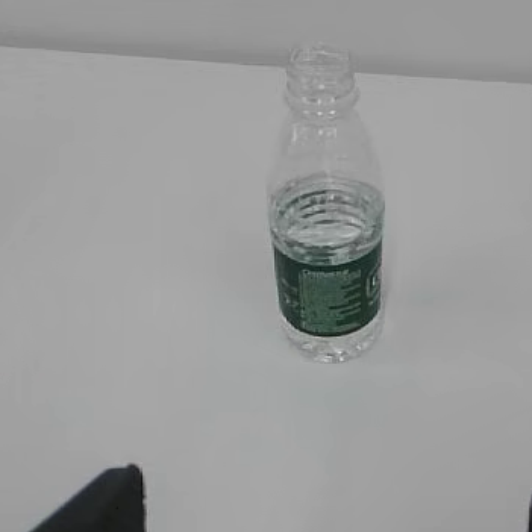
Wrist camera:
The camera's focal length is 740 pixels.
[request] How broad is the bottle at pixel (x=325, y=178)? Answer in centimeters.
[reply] 5.7 cm or so.
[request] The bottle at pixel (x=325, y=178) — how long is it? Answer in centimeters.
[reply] Estimated 16.6 cm.
